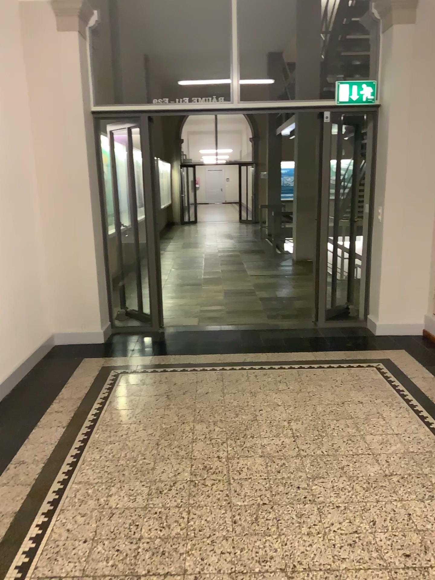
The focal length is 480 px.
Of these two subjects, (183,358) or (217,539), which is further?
(183,358)

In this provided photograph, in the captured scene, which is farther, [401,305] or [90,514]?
[401,305]

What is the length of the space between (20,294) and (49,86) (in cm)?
184

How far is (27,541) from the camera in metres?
2.06

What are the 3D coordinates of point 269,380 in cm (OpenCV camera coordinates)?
(41, 74, 369)

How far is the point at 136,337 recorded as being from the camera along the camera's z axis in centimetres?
457

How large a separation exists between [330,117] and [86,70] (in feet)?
7.38

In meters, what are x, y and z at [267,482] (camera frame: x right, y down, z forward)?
(0.26, 1.00, 2.43)

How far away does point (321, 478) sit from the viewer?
246cm

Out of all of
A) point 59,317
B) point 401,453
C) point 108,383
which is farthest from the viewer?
point 59,317

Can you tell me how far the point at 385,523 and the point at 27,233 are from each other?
3.28 meters

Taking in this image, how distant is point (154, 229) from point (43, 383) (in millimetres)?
1895

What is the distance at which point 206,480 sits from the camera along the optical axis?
245 centimetres

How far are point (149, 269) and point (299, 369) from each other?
1869mm

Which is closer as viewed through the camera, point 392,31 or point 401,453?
point 401,453

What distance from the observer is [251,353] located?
4270 millimetres

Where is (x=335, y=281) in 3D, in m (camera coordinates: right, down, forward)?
(1.20, -0.03, 4.86)

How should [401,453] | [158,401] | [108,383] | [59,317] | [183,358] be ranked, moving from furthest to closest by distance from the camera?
[59,317], [183,358], [108,383], [158,401], [401,453]

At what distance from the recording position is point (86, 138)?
4.24 meters

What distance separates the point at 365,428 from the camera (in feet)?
9.61

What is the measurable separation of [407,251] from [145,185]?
259 centimetres

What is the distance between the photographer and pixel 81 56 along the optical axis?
160 inches

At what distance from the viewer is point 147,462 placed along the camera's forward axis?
2625 mm
